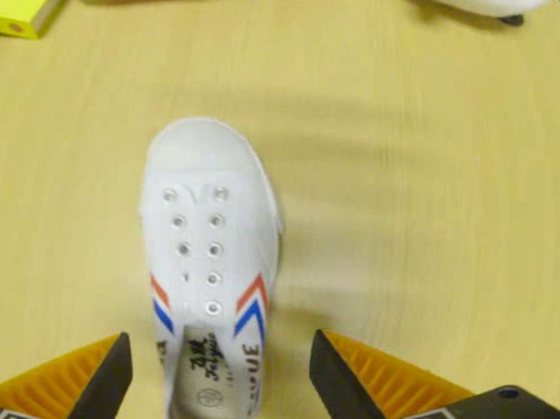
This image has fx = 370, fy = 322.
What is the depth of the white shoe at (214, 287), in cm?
20.9
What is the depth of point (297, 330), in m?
0.222
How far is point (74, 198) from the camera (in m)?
0.266
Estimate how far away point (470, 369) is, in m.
0.194
